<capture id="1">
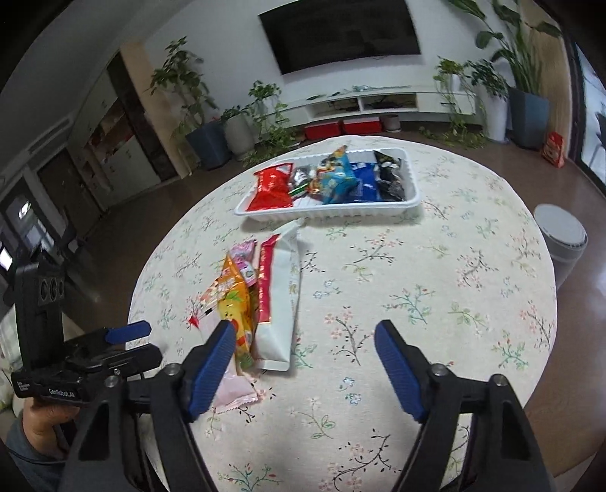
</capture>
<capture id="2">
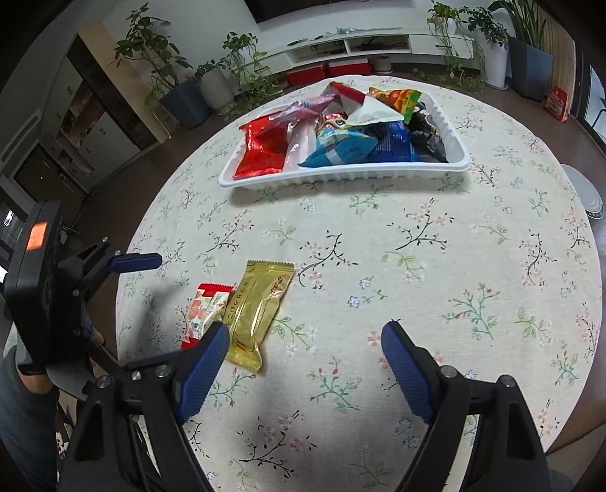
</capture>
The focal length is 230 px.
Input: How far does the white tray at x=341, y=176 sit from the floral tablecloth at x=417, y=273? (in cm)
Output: 11.6
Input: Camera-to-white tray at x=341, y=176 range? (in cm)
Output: 21.0
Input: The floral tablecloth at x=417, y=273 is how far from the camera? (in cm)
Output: 15.2
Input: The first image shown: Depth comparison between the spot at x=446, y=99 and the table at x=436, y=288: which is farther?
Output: spot at x=446, y=99
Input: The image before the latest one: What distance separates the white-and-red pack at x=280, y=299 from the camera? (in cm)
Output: 20.4
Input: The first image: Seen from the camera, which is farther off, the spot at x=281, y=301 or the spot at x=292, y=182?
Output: spot at x=292, y=182
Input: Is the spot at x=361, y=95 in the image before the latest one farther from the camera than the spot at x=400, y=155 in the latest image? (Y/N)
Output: Y
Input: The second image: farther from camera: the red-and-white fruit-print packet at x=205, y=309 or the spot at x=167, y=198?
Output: spot at x=167, y=198
